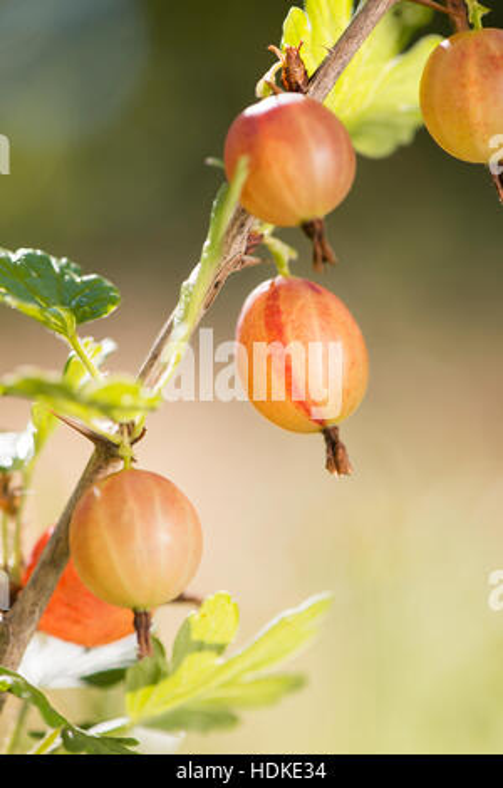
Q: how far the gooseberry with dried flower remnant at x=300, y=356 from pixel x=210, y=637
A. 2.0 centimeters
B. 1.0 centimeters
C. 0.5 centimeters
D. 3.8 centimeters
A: D
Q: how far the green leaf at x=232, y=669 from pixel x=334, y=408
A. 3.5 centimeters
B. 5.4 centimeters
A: A
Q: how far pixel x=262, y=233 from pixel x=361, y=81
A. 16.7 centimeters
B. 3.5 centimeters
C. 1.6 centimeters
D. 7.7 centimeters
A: B
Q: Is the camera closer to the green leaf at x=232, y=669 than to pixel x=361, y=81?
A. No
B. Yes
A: B
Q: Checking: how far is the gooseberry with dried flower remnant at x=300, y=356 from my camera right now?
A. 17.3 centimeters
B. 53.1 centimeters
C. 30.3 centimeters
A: A
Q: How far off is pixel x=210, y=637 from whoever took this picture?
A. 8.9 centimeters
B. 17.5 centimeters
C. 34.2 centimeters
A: B
